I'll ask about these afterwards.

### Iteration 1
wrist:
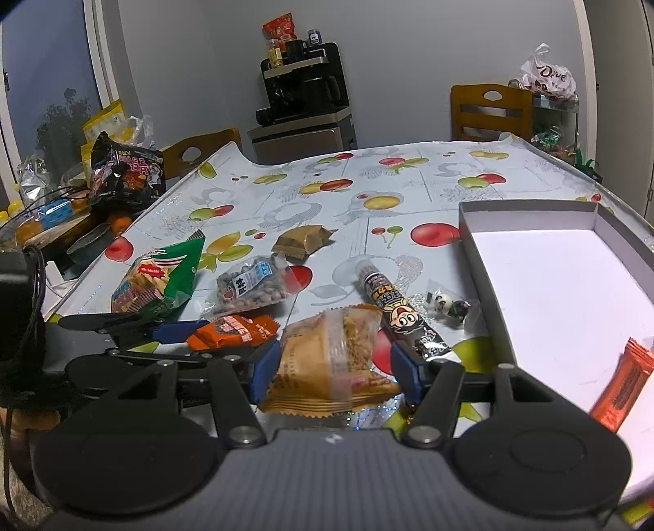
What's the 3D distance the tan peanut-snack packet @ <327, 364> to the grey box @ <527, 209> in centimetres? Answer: A straight line from the tan peanut-snack packet @ <327, 364> to the grey box @ <527, 209> would be 29.9 cm long.
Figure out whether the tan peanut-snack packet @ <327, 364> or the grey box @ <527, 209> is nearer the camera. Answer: Comparing the grey box @ <527, 209> and the tan peanut-snack packet @ <327, 364>, the smaller distance from the camera belongs to the tan peanut-snack packet.

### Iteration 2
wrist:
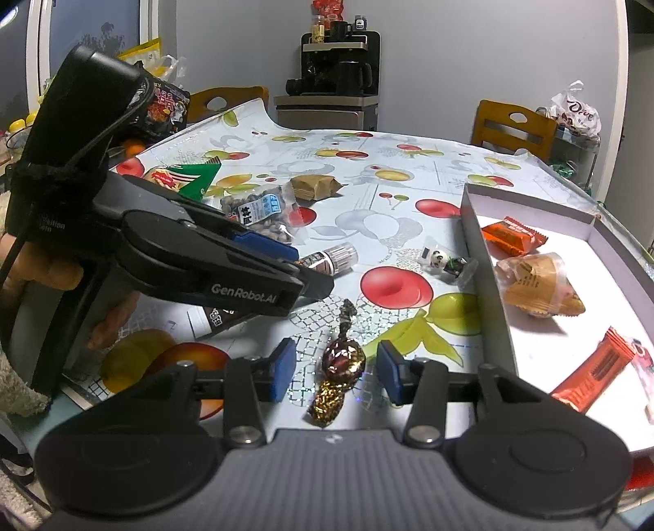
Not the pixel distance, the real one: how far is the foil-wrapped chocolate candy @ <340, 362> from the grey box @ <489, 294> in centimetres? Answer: Taking depth into account, the foil-wrapped chocolate candy @ <340, 362> and the grey box @ <489, 294> are 11.3 cm apart.
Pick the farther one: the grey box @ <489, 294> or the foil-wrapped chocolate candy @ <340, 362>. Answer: Of the grey box @ <489, 294> and the foil-wrapped chocolate candy @ <340, 362>, the one farther from the camera is the grey box.
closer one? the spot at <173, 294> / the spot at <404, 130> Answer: Depth-wise, of the spot at <173, 294> and the spot at <404, 130>, the nearer is the spot at <173, 294>.
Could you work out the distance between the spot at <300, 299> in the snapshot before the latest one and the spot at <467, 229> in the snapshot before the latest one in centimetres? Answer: A straight line from the spot at <300, 299> in the snapshot before the latest one to the spot at <467, 229> in the snapshot before the latest one would be 17.2 cm long.
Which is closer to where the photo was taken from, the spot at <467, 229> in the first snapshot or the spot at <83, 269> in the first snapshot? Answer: Between the spot at <467, 229> in the first snapshot and the spot at <83, 269> in the first snapshot, the one more in the foreground is the spot at <467, 229> in the first snapshot.

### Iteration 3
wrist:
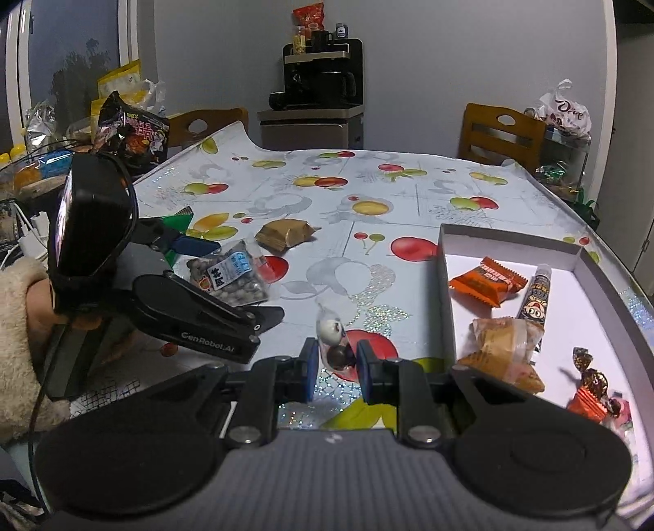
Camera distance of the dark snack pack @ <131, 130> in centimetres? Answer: The photo places the dark snack pack @ <131, 130> at a depth of 53.5 cm.
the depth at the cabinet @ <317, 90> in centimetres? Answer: Seen from the camera, the cabinet @ <317, 90> lies at a depth of 126.3 cm.
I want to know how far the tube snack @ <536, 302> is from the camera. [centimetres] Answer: The distance between the lens and the tube snack @ <536, 302> is 23.4 cm.

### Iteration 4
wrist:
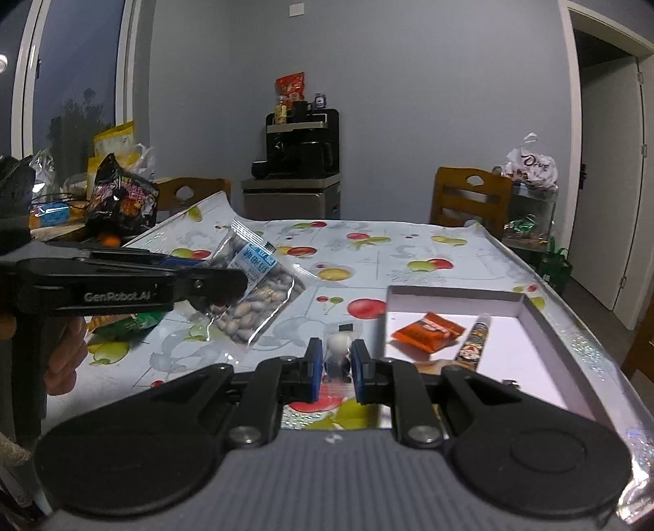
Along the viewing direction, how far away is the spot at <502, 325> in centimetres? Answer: Along the camera's viewing axis, the spot at <502, 325> is 34.8 cm out.
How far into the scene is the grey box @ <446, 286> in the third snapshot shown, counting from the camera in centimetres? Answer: The grey box @ <446, 286> in the third snapshot shown is at a depth of 23.9 cm.
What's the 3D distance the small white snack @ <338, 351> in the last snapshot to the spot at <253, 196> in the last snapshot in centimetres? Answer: A straight line from the small white snack @ <338, 351> in the last snapshot to the spot at <253, 196> in the last snapshot would be 133.1 cm long.
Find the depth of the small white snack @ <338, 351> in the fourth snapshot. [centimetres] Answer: From where the picture was taken, the small white snack @ <338, 351> in the fourth snapshot is about 12.8 cm away.
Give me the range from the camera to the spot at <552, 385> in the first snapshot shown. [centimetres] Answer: Seen from the camera, the spot at <552, 385> in the first snapshot shown lies at a depth of 15.2 cm.
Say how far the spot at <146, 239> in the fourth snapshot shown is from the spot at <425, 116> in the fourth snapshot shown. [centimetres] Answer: In the real scene, the spot at <146, 239> in the fourth snapshot shown and the spot at <425, 116> in the fourth snapshot shown are separated by 139.1 cm, point to point.
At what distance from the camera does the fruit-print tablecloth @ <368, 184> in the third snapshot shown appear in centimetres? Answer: The distance between the lens and the fruit-print tablecloth @ <368, 184> in the third snapshot shown is 53.9 cm.
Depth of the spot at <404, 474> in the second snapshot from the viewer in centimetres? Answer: The spot at <404, 474> in the second snapshot is at a depth of 4.4 cm.
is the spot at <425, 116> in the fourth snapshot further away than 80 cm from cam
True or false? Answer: True.
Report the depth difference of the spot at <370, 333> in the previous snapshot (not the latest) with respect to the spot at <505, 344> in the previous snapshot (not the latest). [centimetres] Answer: The distance from the camera to the spot at <370, 333> in the previous snapshot (not the latest) exceeds that to the spot at <505, 344> in the previous snapshot (not the latest) by 7.8 cm.
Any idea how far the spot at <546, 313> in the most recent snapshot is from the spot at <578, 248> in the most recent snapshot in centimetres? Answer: As the crow flies, the spot at <546, 313> in the most recent snapshot to the spot at <578, 248> in the most recent snapshot is 270.8 cm.
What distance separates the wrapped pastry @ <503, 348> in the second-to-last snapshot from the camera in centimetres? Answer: From the lens, the wrapped pastry @ <503, 348> in the second-to-last snapshot is about 16.6 cm away.
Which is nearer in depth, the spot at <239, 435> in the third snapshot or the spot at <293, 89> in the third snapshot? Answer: Of the spot at <239, 435> in the third snapshot and the spot at <293, 89> in the third snapshot, the lower depth value goes to the spot at <239, 435> in the third snapshot.
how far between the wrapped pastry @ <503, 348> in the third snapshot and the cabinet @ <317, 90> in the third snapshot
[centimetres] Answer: The direct distance between the wrapped pastry @ <503, 348> in the third snapshot and the cabinet @ <317, 90> in the third snapshot works out to 144.1 cm.
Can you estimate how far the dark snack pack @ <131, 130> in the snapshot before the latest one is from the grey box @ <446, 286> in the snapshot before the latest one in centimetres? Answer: As the crow flies, the grey box @ <446, 286> in the snapshot before the latest one to the dark snack pack @ <131, 130> in the snapshot before the latest one is 72.3 cm.
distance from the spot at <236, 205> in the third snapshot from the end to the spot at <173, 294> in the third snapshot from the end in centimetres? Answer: The spot at <236, 205> in the third snapshot from the end and the spot at <173, 294> in the third snapshot from the end sit about 21.1 cm from each other.
